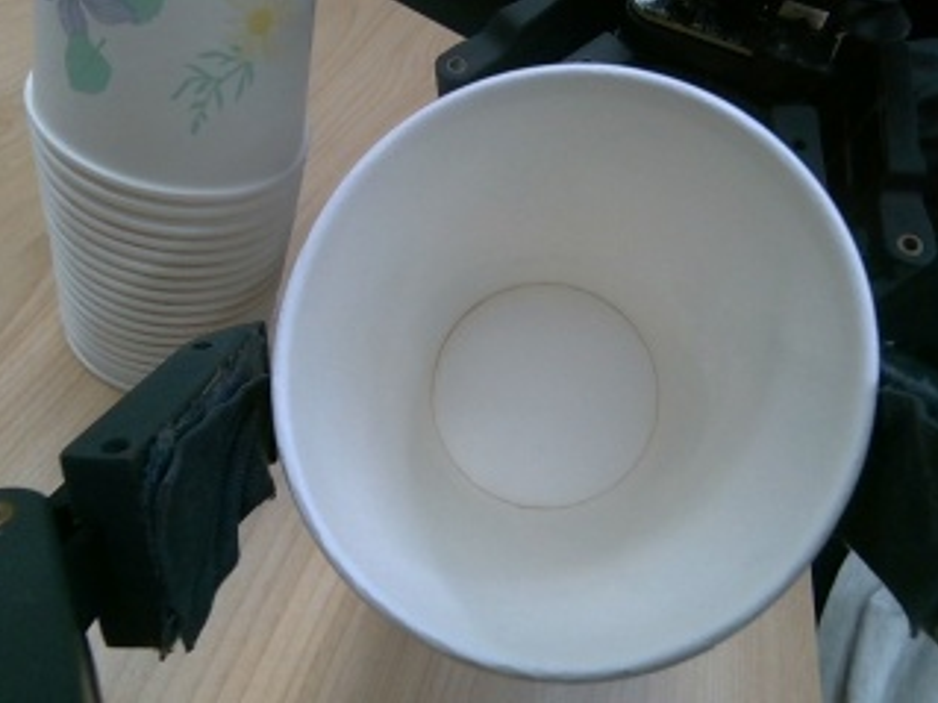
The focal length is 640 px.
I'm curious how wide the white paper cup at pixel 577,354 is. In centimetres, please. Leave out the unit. 7
